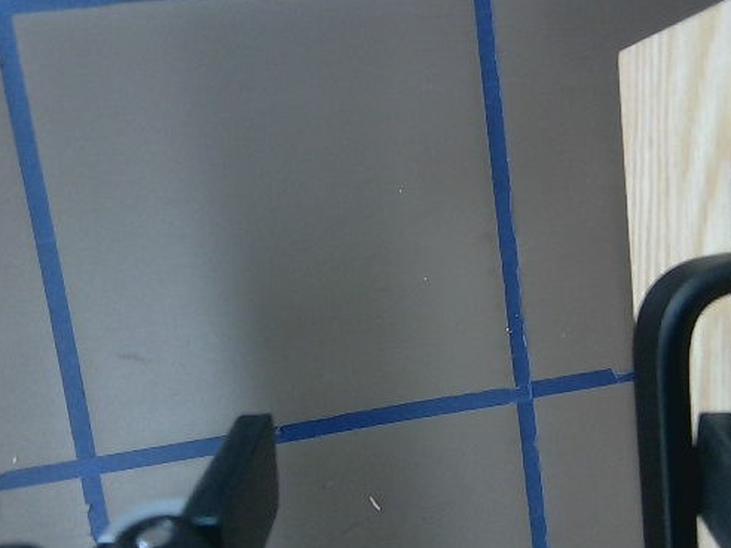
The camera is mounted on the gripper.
For alignment with the long black metal bar handle at (673, 306), the direction of travel is right.
Per the wrist feed, pointing the jaws at the long black metal bar handle at (673, 306) needs a move up.
The long black metal bar handle at (673, 306) is at a depth of 5.6 inches.
